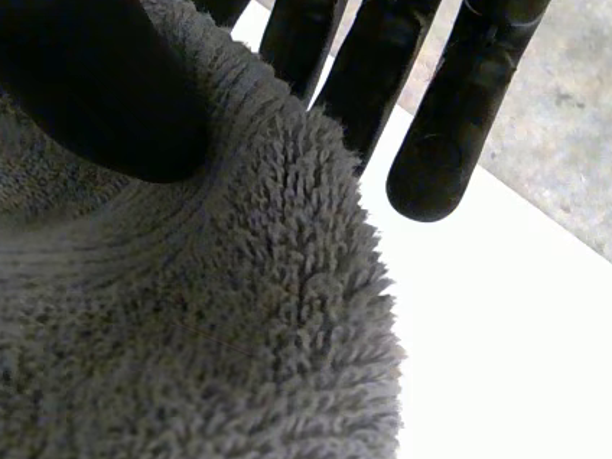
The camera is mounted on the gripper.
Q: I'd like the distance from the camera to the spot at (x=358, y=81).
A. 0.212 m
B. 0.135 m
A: B. 0.135 m
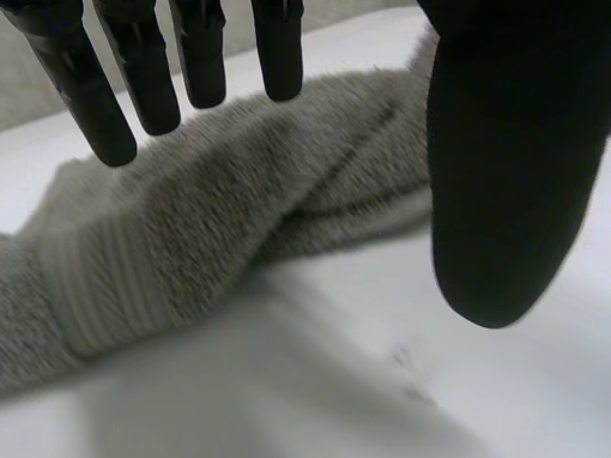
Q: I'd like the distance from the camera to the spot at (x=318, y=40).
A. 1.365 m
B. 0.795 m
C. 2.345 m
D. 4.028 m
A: B. 0.795 m
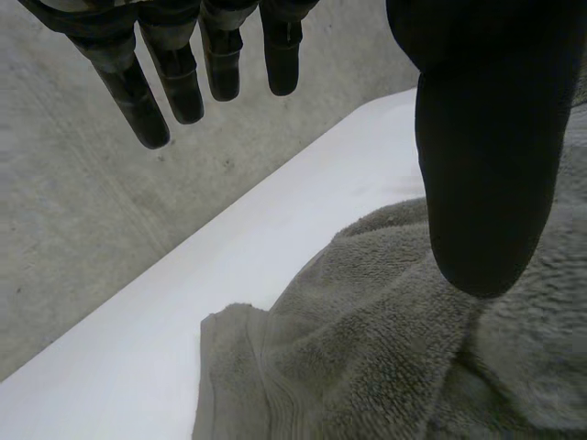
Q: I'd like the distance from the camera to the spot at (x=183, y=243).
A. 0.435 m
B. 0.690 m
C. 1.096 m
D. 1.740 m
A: B. 0.690 m
